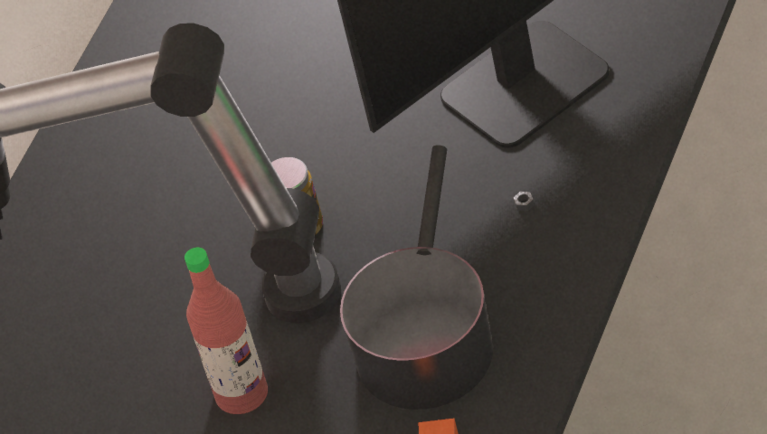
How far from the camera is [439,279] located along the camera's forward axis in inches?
160.27

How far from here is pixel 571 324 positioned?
4.043 meters

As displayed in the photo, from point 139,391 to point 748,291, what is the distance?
152.1 centimetres

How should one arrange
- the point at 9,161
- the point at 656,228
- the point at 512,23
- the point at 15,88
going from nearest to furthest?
the point at 15,88
the point at 512,23
the point at 656,228
the point at 9,161

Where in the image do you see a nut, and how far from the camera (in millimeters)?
[524, 197], 4204 millimeters

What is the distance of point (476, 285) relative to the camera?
4.004 m

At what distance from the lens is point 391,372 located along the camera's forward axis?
3.932m

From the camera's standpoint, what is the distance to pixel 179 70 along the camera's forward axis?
3.766 metres

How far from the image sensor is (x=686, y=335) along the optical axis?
17.018 feet

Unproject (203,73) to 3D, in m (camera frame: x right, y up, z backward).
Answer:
(-0.235, 0.187, -3.778)

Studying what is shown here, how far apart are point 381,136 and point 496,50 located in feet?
0.714

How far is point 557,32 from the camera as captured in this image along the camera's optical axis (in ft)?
14.455

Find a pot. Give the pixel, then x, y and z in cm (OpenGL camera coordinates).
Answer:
[419, 317], at (5.1, -14.3, -409.1)

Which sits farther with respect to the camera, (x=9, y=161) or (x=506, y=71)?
(x=9, y=161)

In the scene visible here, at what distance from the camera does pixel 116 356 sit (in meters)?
4.144

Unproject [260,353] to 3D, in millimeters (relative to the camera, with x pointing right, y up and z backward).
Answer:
(-174, -195, -4102)

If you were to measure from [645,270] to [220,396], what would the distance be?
147.3 cm

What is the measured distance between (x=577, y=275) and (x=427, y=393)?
30.1 centimetres

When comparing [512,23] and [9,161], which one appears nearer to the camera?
[512,23]
